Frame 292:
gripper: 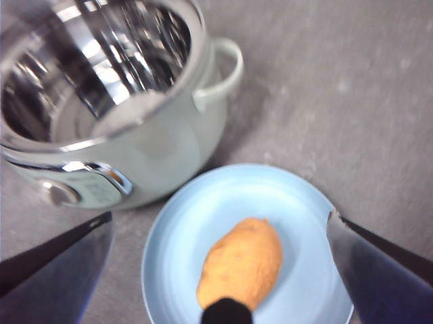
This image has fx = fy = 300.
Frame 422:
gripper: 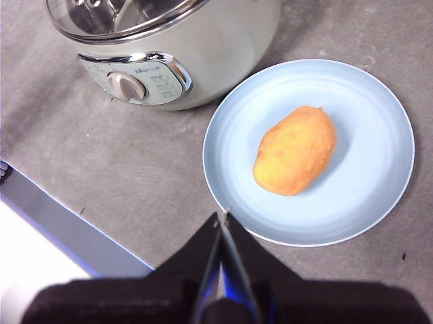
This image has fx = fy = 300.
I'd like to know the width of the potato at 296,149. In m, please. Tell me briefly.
The width of the potato at 296,149 is 0.061m.
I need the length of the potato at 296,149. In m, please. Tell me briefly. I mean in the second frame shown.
Measured end to end, the potato at 296,149 is approximately 0.091m.
